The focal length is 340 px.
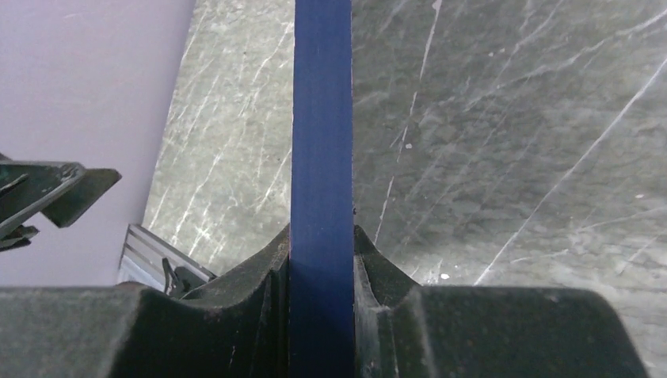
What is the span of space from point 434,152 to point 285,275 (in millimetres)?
295

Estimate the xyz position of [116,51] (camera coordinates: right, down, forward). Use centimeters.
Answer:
(-38.2, -24.2, 60.5)

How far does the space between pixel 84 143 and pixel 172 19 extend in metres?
0.284

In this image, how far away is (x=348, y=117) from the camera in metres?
0.107

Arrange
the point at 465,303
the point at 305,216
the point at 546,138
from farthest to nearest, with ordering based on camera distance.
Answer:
the point at 546,138 > the point at 305,216 > the point at 465,303

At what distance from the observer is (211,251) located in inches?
21.84

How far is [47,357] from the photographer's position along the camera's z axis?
0.030 m

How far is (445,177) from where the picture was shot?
1.156 feet

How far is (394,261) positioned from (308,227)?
11.40 inches

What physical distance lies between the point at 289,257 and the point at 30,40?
2.151ft

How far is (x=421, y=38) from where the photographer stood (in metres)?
0.385

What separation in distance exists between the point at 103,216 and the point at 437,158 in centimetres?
63.3

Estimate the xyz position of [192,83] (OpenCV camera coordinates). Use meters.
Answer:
(-0.261, -0.195, 0.638)

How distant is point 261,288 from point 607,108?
330mm

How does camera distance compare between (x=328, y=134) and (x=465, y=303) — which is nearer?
(x=465, y=303)

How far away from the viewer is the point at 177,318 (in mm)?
43

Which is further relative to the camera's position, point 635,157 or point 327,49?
point 635,157

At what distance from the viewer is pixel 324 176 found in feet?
0.343

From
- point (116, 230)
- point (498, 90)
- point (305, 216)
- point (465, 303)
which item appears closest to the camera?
point (465, 303)

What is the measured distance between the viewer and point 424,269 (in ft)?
1.164

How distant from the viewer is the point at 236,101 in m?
0.558

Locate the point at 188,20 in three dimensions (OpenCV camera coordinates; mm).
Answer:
(-289, -336, 682)

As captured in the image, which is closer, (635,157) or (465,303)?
(465,303)
